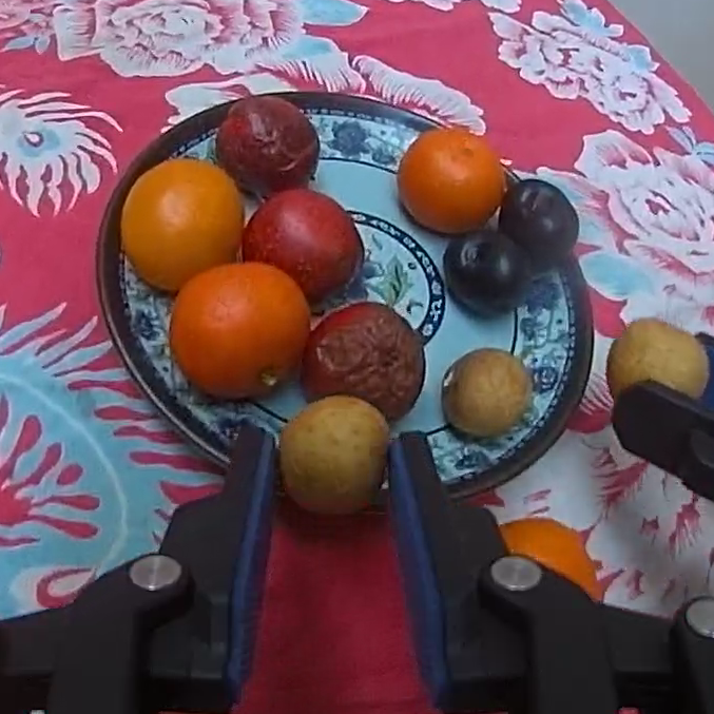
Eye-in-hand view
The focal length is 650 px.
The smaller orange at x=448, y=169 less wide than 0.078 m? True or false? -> true
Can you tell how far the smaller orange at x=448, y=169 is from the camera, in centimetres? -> 19.4
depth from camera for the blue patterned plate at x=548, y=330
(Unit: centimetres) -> 19.3
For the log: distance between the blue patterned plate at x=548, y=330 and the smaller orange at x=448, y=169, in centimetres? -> 5.9
